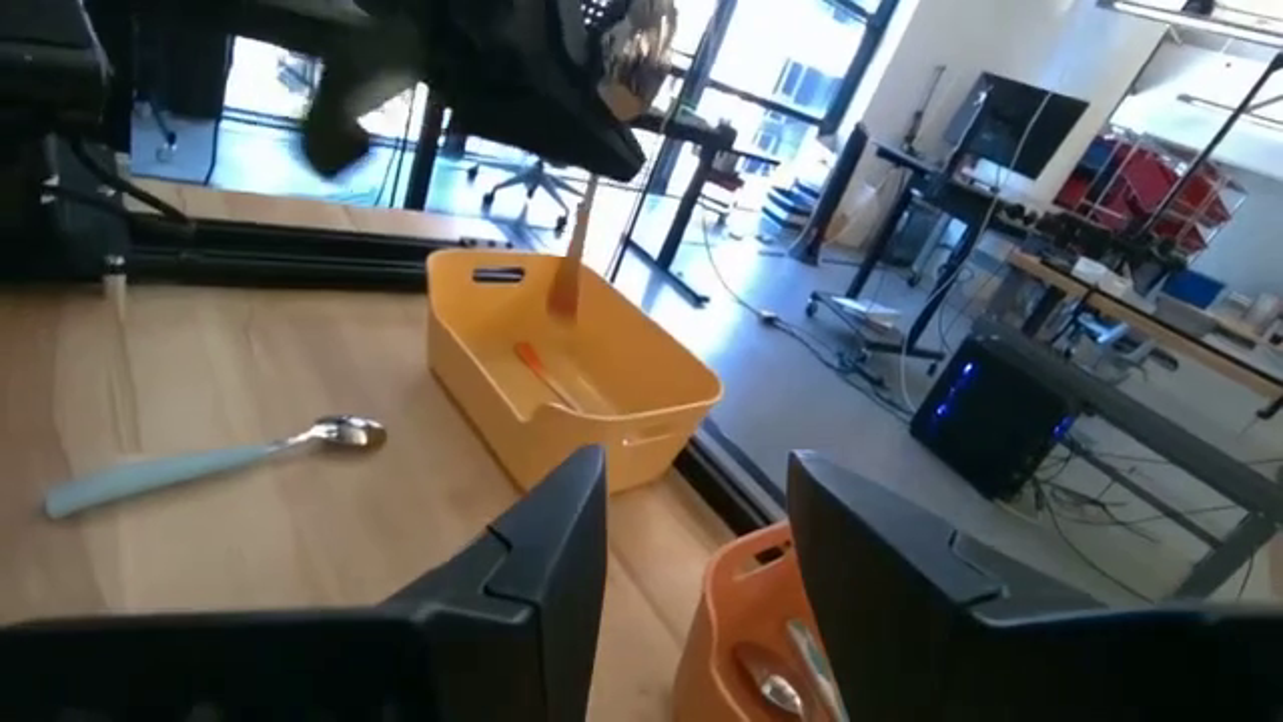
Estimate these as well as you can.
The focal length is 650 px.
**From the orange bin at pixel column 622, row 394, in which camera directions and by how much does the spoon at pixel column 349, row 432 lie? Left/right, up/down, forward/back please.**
left 0.155 m; down 0.016 m; back 0.125 m

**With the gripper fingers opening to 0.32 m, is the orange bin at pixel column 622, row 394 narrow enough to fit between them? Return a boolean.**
true

